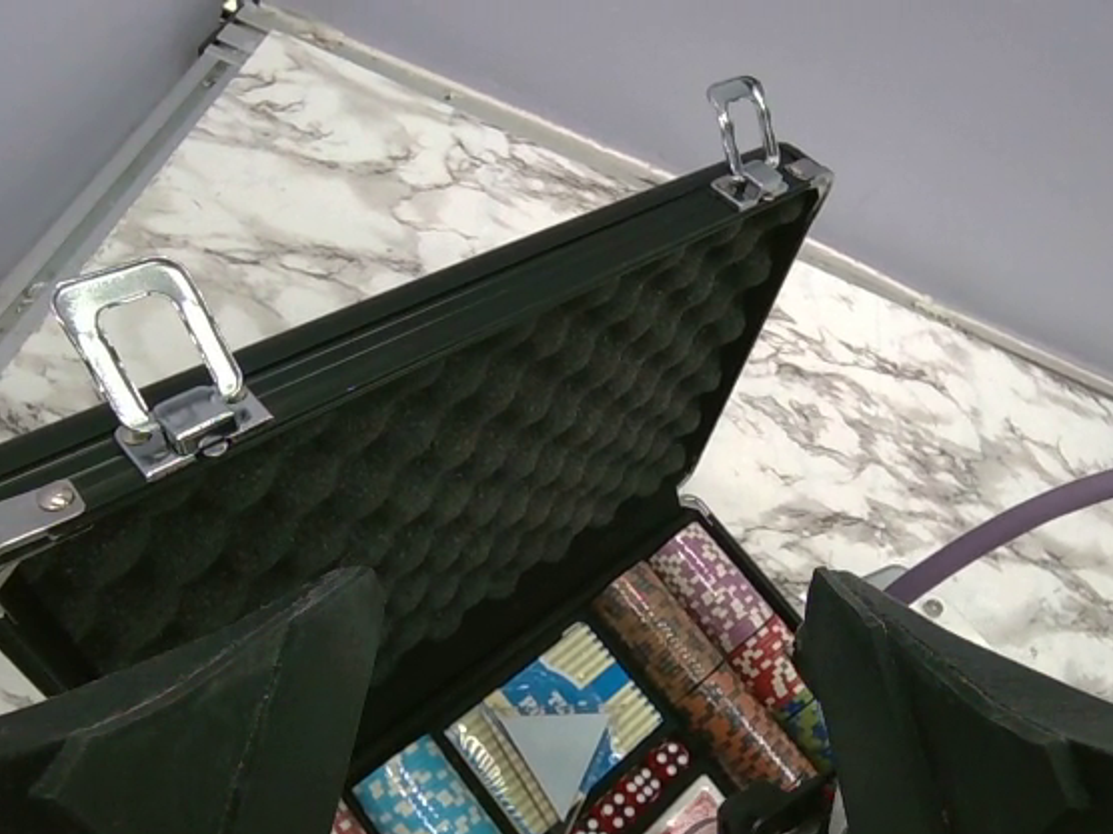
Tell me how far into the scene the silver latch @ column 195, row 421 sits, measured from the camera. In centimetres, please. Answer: approximately 16.0 centimetres
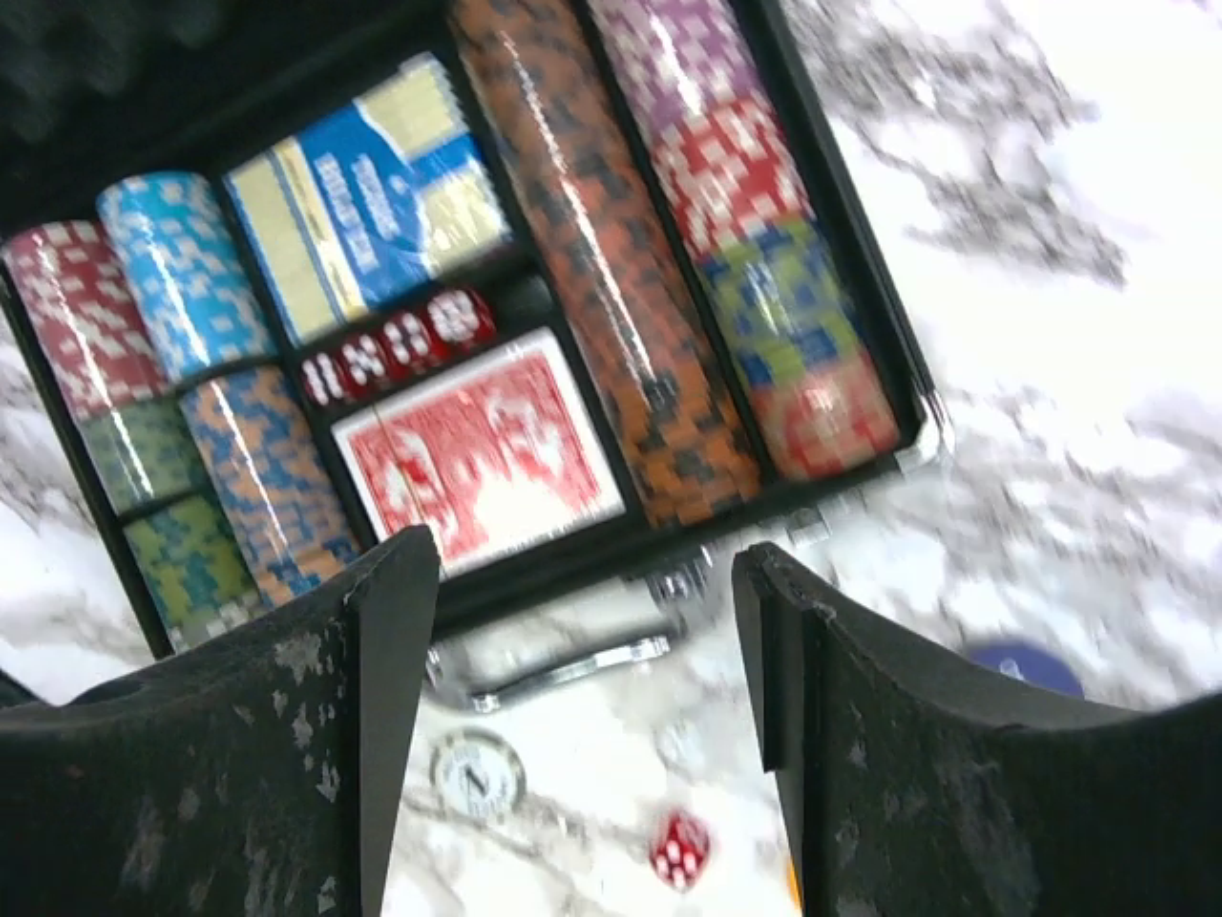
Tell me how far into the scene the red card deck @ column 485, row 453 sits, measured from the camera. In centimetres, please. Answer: approximately 26.1 centimetres
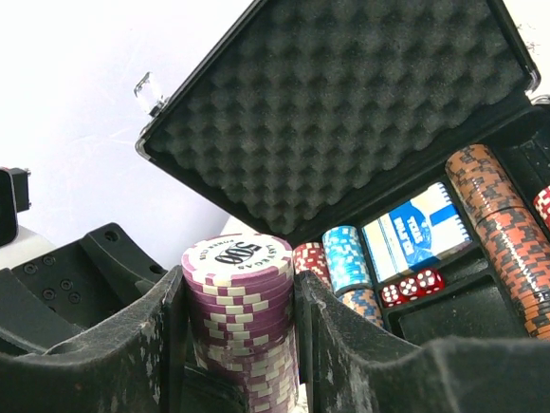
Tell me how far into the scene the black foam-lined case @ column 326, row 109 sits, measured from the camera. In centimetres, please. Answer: approximately 33.3 centimetres
